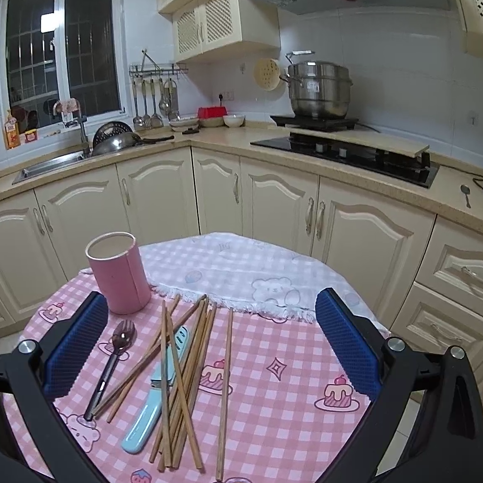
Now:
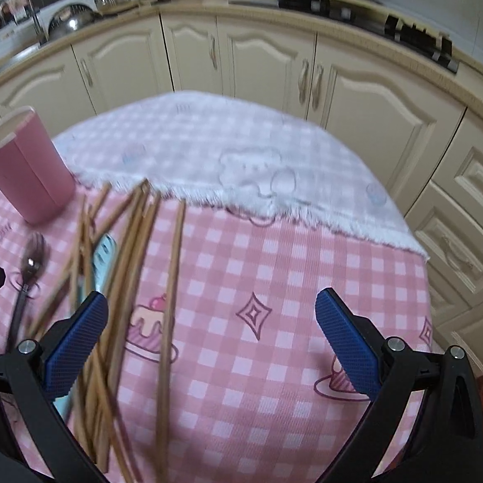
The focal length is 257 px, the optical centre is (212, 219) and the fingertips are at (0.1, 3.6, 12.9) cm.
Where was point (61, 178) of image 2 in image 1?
[145, 287]
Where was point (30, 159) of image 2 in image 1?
[133, 271]
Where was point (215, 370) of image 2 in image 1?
[255, 397]
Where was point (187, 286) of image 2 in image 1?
[237, 355]
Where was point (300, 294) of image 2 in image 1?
[303, 357]
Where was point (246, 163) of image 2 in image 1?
[269, 287]
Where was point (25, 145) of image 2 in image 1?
[131, 261]
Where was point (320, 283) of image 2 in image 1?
[314, 351]
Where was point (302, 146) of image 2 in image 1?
[305, 274]
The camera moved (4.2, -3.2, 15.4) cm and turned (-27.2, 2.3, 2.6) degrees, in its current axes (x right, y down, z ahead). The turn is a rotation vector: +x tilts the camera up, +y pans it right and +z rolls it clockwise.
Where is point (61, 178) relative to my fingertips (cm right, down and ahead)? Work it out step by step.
In image 1: (145, 287)
Lens distortion: too large to triangulate
Depth by eye ≈ 24.3 cm
Right of the camera ≈ -16.5 cm
Down from the camera ≈ -4.4 cm
Offset = (right, down, depth) − fingertips = (-16.5, -4.4, 24.3) − (0.1, 3.6, 12.9) = (-16.6, -8.0, 11.4) cm
Between the fingers? no
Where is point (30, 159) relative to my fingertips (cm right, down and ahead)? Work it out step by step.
In image 1: (133, 271)
Lens distortion: too large to triangulate
Depth by eye ≈ 19.3 cm
Right of the camera ≈ -17.3 cm
Down from the camera ≈ -5.7 cm
Offset = (right, down, depth) − fingertips = (-17.3, -5.7, 19.3) − (0.1, 3.6, 12.9) = (-17.4, -9.3, 6.4) cm
Between the fingers? no
